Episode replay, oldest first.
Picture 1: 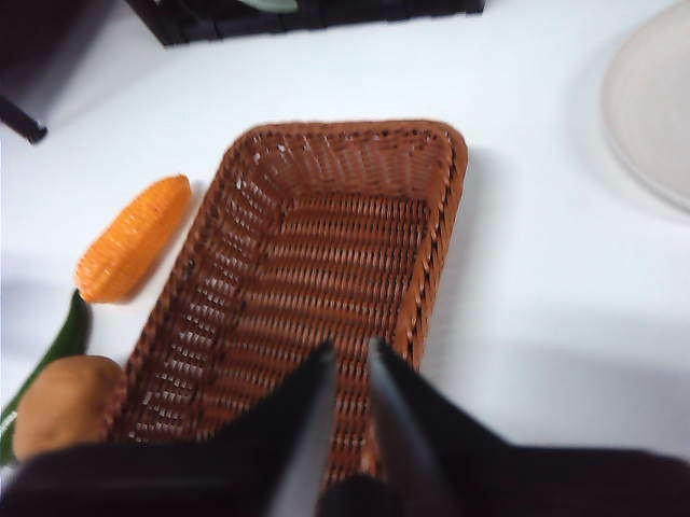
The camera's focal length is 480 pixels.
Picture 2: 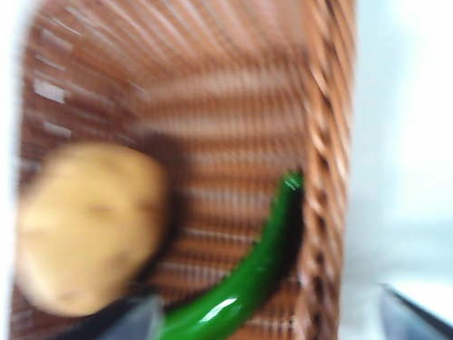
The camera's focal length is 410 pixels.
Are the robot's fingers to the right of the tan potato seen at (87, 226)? Yes
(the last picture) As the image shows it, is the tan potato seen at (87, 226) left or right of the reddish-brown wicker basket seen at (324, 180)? Left
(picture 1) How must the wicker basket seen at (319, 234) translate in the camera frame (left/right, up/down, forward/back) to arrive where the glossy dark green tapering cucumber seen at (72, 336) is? Left 206 mm, down 84 mm, forward 25 mm
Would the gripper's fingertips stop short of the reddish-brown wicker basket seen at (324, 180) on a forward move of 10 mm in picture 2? Yes
